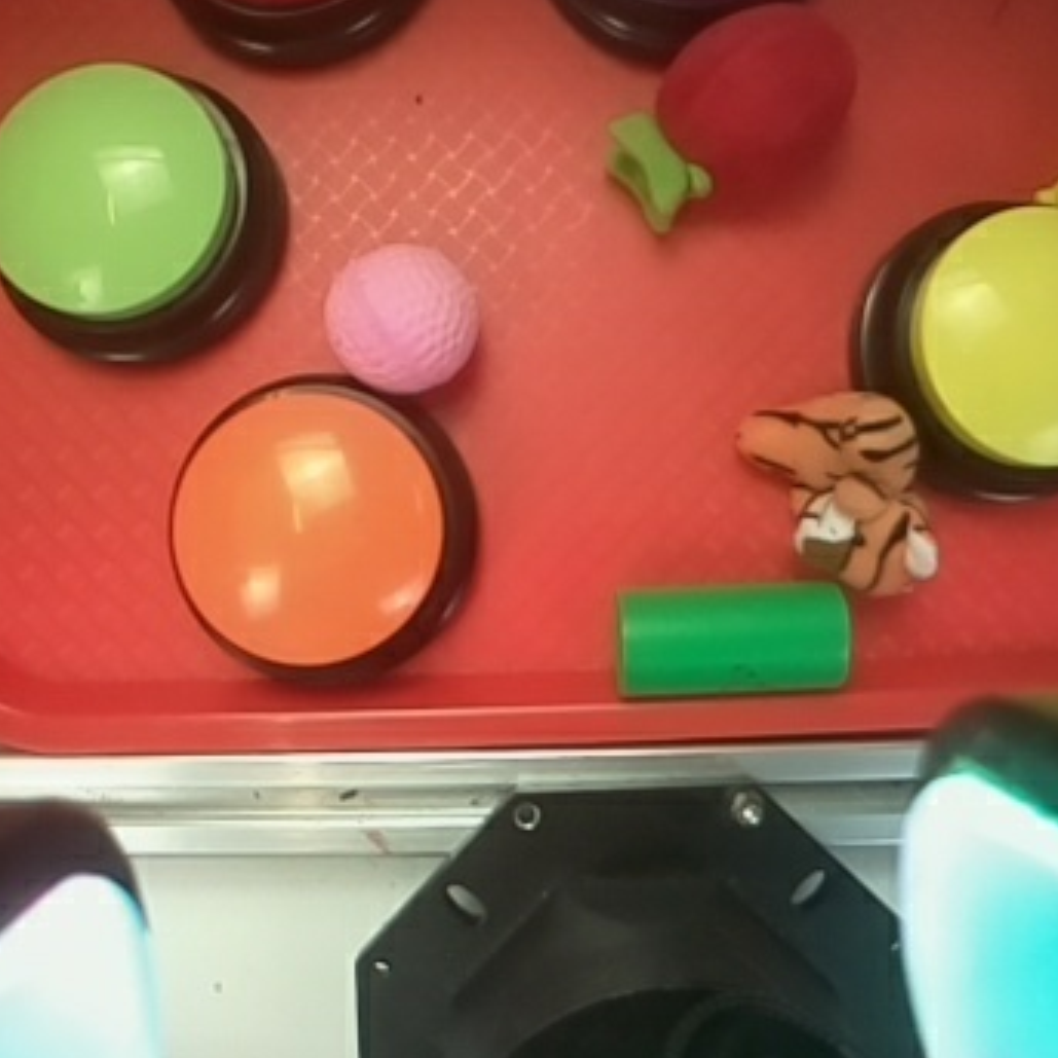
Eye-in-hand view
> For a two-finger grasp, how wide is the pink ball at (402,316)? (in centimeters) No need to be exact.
Approx. 4 centimeters.
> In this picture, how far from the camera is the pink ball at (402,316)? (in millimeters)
Approx. 262 millimeters.
